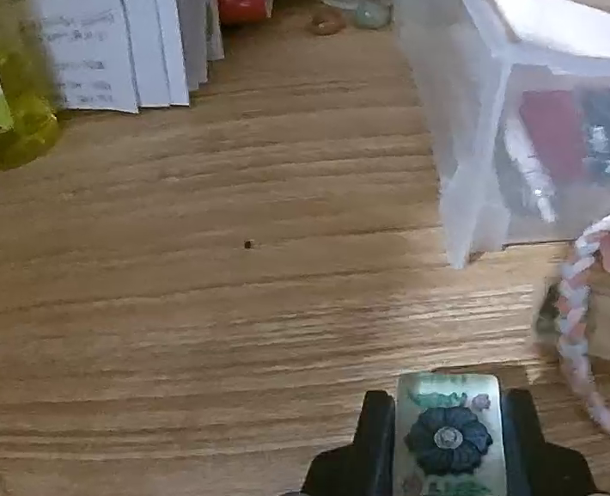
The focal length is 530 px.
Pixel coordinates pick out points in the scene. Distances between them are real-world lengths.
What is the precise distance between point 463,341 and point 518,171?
5.1 centimetres

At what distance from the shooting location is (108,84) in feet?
0.745

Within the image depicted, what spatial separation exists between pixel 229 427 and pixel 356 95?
15.3 centimetres

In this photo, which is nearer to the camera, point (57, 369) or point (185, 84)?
point (57, 369)

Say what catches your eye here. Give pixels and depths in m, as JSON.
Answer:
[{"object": "table", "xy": [150, 321], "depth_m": 0.164}, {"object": "small floral tile", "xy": [448, 447], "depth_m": 0.110}]

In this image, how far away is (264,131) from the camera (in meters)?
0.217

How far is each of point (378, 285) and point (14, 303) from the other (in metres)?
0.134

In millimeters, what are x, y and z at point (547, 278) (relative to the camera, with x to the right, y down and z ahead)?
(77, 10, 156)

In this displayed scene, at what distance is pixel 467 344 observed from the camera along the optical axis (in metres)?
0.145

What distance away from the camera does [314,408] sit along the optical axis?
0.139 metres

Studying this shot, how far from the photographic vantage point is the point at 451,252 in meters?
0.163

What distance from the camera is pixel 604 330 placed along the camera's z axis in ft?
0.426

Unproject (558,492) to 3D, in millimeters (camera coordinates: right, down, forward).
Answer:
(39, 40, 71)

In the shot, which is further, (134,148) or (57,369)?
(134,148)

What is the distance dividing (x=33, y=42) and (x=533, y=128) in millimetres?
220

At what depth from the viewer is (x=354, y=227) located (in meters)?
0.179

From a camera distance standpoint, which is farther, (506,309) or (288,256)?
(288,256)

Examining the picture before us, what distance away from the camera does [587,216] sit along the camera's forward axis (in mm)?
152
